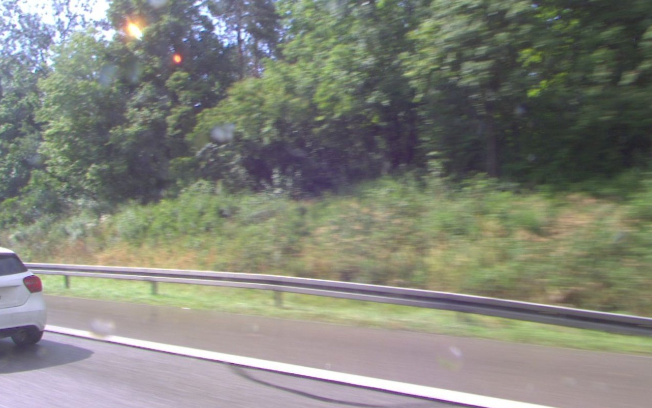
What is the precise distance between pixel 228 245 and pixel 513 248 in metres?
8.92

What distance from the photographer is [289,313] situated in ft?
31.9

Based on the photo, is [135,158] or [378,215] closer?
[378,215]

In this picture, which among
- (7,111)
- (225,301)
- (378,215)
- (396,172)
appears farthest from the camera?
(7,111)

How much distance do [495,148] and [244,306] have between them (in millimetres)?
9421

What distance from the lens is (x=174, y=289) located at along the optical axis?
14.9 m

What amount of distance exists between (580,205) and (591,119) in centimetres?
243

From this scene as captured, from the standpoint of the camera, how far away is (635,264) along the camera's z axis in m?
9.33

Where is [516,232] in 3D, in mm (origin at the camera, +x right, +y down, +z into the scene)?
(4506, 652, 11618)

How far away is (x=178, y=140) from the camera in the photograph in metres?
25.2

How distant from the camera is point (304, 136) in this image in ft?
63.6

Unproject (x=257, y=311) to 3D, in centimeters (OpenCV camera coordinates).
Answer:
(-139, 211, 1014)

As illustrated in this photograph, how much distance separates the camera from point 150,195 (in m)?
24.4

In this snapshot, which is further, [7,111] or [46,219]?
[7,111]

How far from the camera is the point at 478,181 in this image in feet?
49.3

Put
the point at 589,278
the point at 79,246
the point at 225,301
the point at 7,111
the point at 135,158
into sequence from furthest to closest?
the point at 7,111 → the point at 135,158 → the point at 79,246 → the point at 225,301 → the point at 589,278

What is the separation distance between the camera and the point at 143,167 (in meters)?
25.7

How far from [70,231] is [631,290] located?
22.1 metres

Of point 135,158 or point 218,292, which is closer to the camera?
point 218,292

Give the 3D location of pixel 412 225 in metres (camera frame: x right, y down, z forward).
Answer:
(2.37, 0.57, 13.51)

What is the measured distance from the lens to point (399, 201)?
1452cm

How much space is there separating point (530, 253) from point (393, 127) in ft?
35.1

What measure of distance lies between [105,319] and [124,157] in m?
16.3
